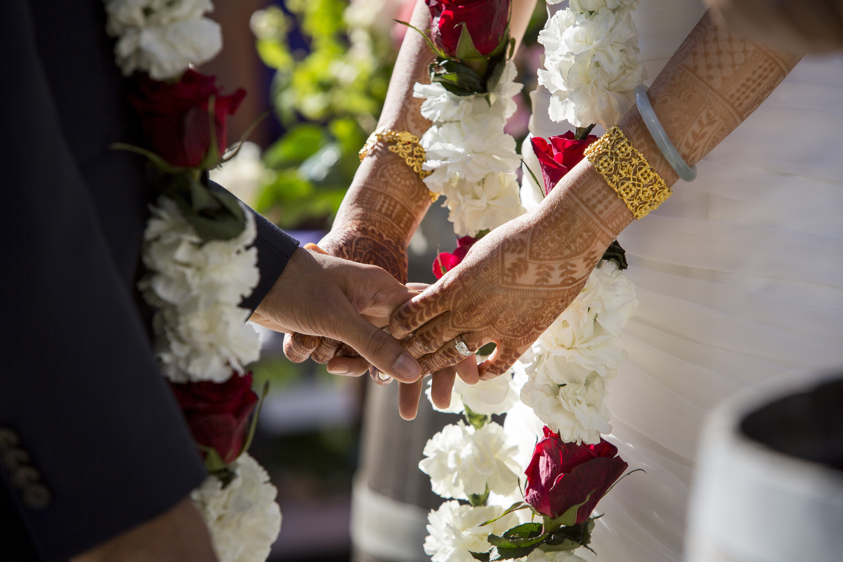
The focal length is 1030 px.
Input: I'm curious how long the gold bangle at (627, 172) is.
Output: approx. 58 mm
Input: Report the point-to-point distance between the jade green bangle at (662, 136) and the gold bangle at (627, 172).
Output: approx. 32 mm
Input: What's the real length of the jade green bangle at (662, 136), longest dimension?
Output: approx. 68 mm
